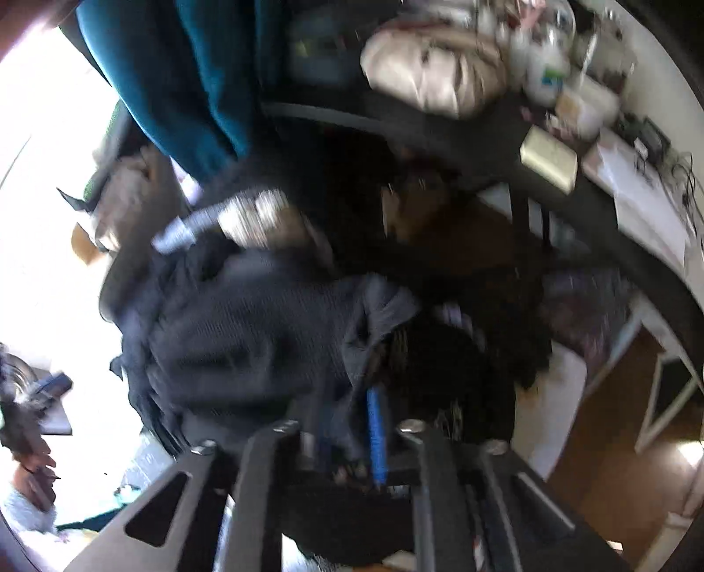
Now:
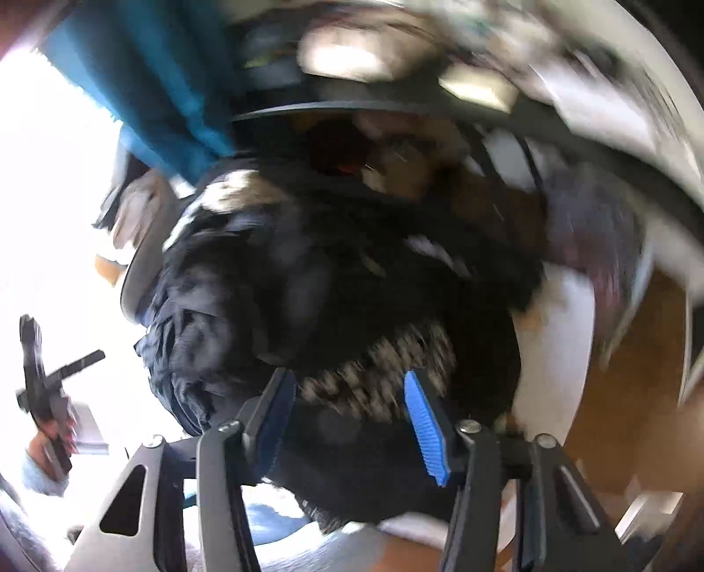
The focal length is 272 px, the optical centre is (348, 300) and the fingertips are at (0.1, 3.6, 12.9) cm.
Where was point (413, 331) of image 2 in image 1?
[442, 417]
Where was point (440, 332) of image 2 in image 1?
[459, 413]
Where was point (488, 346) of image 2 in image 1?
[492, 421]
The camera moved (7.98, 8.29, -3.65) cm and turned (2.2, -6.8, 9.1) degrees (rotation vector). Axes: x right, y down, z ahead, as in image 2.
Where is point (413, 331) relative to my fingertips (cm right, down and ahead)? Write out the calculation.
Same point in image 1: (442, 417)
Lens distortion: too large to triangulate
Depth ≈ 27.7 cm
Right of the camera ≈ 6.9 cm
Down from the camera ≈ 3.3 cm
From the fingertips = (right, down, depth) − fingertips = (6.9, 3.3, 27.7) − (0.1, 3.6, 12.9) = (6.8, -0.3, 14.8) cm
If I closed now, would that point be between the fingertips? no
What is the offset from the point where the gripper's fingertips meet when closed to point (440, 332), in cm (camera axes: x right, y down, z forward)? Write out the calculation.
Same point in image 1: (459, 413)
Lens distortion: too large to triangulate
Depth ≈ 29.2 cm
Right of the camera ≈ 10.4 cm
Down from the camera ≈ 3.6 cm
From the fingertips = (right, down, depth) − fingertips = (10.4, 3.6, 29.2) − (0.1, 3.6, 12.9) = (10.3, 0.0, 16.3) cm
If I closed now, would that point be between the fingertips? no
